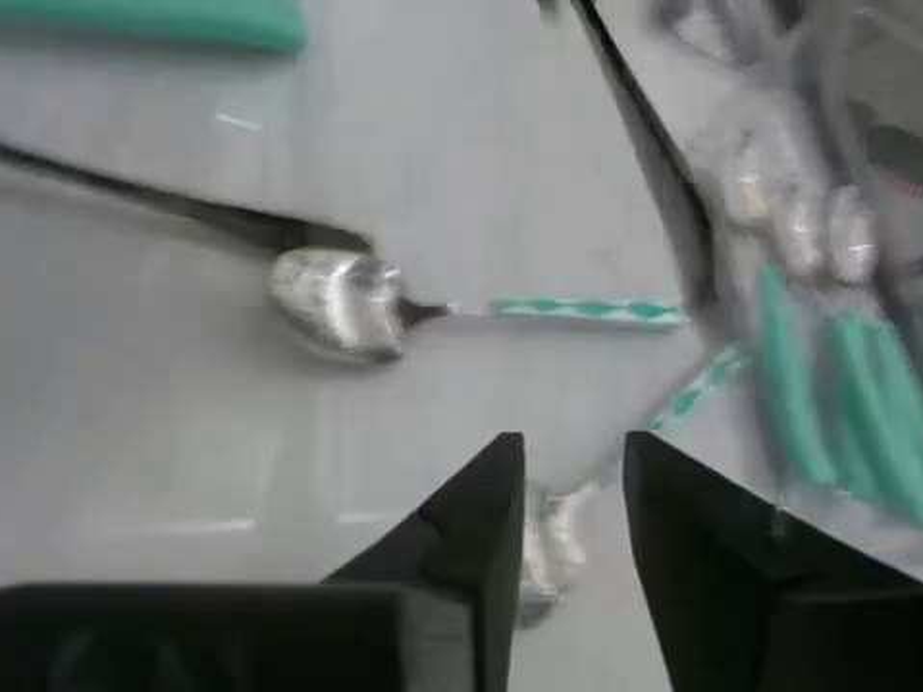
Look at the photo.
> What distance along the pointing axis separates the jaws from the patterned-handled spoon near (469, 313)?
Approximately 4.4 inches.
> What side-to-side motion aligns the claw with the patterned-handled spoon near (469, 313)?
For the patterned-handled spoon near (469, 313): 1.1 inches left.
